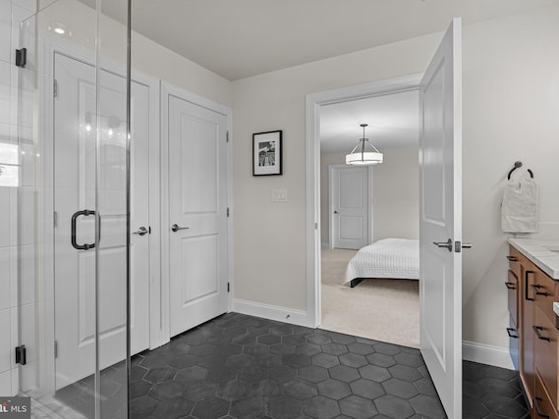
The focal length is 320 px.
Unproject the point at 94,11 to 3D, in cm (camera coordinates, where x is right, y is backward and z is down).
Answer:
(-74, -127, -80)

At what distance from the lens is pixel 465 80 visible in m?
2.29

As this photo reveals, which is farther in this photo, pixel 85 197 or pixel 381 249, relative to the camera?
pixel 381 249

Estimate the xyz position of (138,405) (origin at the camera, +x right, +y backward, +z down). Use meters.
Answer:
(-0.80, -1.79, 1.11)

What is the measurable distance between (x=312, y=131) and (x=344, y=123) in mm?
2273

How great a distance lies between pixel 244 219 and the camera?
11.0 feet

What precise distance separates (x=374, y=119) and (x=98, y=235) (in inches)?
172

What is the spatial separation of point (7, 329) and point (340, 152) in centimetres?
702

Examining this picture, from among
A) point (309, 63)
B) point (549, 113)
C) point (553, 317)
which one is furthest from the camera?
point (309, 63)

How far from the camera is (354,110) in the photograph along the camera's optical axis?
14.0 ft

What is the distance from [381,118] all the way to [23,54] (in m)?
4.24

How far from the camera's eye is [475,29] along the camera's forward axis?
2269mm

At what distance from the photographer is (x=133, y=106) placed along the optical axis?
237cm

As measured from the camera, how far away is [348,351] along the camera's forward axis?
2455mm

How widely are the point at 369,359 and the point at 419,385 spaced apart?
39 centimetres

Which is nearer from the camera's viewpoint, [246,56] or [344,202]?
[246,56]

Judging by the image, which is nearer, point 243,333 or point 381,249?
point 243,333

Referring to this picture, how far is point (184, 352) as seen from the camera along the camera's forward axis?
244cm

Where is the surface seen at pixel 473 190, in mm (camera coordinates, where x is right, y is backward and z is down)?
(1389, -2294, -134)

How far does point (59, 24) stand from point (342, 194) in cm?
684

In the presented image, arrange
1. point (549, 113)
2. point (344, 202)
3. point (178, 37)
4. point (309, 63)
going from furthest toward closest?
1. point (344, 202)
2. point (309, 63)
3. point (178, 37)
4. point (549, 113)

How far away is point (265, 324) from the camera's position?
3.02 metres

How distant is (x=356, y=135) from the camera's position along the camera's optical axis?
19.4ft
